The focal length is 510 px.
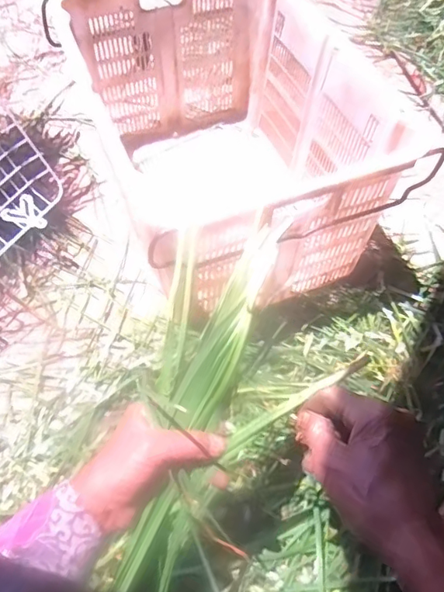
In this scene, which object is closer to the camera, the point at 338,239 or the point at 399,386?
the point at 399,386

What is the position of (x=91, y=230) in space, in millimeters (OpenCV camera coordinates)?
(-303, -152, 1183)

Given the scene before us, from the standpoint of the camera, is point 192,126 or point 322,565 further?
point 192,126

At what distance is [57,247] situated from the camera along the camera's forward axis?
114.0cm

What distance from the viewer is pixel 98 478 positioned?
1.230ft

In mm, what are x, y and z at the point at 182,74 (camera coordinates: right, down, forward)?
(-100, -554, 1292)

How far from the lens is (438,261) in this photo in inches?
45.00

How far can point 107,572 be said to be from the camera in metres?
0.380

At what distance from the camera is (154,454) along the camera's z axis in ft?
1.226

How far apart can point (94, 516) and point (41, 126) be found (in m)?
1.225

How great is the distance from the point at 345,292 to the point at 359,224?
0.186 meters

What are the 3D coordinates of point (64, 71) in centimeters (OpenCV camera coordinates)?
(-45.3, -64.5, 148.5)

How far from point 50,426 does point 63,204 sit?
21.96 inches

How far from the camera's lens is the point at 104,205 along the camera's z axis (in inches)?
48.48

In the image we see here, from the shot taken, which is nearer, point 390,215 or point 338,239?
point 338,239

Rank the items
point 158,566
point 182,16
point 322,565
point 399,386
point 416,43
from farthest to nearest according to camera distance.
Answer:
point 416,43 > point 182,16 > point 399,386 > point 322,565 > point 158,566

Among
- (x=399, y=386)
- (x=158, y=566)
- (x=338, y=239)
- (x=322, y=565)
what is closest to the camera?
(x=158, y=566)

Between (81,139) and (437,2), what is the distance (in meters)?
1.240

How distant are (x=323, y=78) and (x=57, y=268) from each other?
677 mm

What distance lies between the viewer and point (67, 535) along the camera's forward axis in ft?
1.191

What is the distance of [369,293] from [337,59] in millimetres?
462

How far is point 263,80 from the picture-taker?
1.284 metres

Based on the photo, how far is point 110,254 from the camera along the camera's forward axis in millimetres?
1139
